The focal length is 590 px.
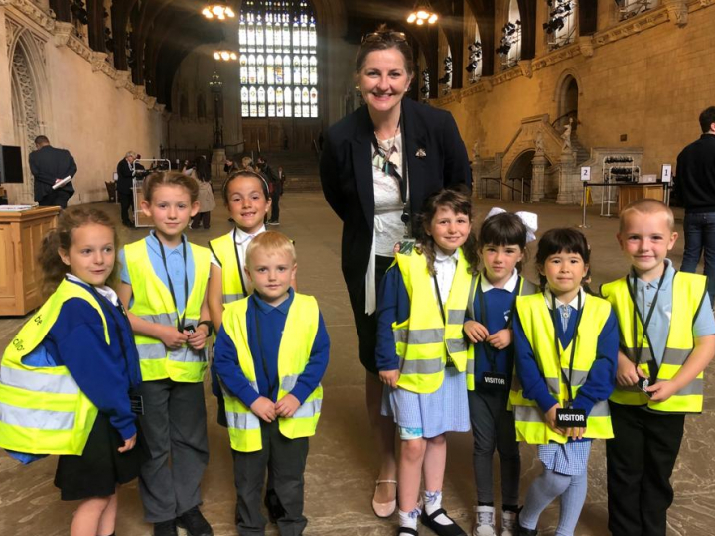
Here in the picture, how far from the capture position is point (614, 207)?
1637 centimetres

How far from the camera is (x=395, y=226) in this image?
88.9 inches

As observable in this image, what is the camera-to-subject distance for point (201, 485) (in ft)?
8.20

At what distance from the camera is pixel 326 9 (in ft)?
132

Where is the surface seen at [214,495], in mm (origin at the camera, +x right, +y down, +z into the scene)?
(-592, 940, 2420)

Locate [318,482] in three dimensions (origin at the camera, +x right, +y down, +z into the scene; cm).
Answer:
(-17, 92, 251)

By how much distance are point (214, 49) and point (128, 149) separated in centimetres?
1630

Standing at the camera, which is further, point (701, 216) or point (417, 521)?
point (701, 216)

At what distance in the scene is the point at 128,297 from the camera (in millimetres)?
2094

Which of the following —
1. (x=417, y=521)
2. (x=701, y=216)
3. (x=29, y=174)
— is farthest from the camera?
(x=29, y=174)

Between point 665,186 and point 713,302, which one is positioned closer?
point 713,302

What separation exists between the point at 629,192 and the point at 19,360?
45.5 ft

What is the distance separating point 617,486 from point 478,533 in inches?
20.3

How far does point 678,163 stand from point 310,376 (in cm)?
468

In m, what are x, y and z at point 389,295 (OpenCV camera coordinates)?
(0.12, 0.10, 2.10)

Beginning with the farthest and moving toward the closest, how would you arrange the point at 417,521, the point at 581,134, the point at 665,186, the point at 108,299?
the point at 581,134 > the point at 665,186 > the point at 417,521 > the point at 108,299

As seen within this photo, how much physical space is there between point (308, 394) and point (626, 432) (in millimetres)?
1095

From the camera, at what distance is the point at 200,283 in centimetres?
220

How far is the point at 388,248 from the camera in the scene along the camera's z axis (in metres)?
2.27

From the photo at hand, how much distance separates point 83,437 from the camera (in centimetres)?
176

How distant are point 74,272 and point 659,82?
18896 mm

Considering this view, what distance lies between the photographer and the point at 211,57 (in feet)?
129

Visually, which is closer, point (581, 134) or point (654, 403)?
point (654, 403)
